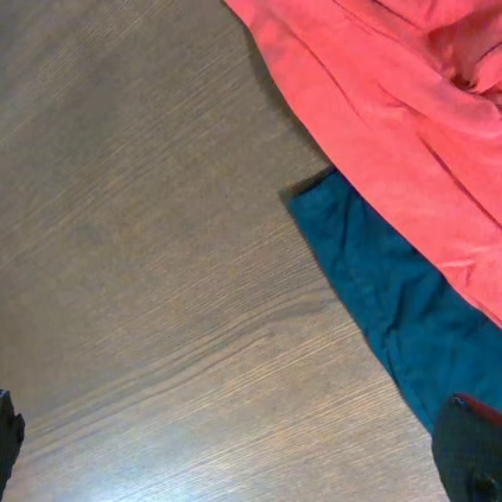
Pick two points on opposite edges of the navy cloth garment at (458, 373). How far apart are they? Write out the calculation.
Actual size ≈ 8.9 cm
Opposite edges: (417, 418), (499, 330)
Size in the image = sqrt((499 - 417)^2 + (418 - 330)^2) = 120 px
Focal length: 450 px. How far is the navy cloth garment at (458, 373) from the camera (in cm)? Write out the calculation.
Depth = focal length * actual size / size in the image = 450 * 8.9 / 120 = 33.4 cm
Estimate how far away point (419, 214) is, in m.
0.307
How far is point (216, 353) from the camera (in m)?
0.381
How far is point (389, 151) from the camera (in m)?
0.304
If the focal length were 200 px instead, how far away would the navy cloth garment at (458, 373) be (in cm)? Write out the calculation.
Depth = focal length * actual size / size in the image = 200 * 8.9 / 120 = 14.8 cm
